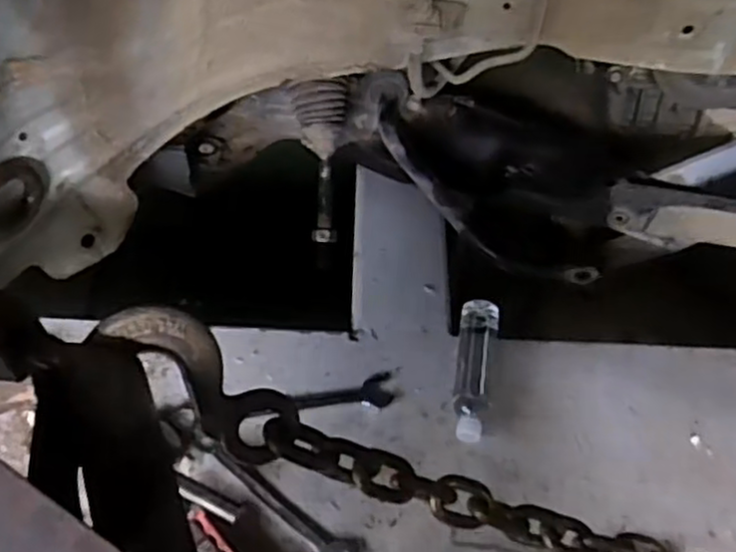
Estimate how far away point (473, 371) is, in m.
0.98
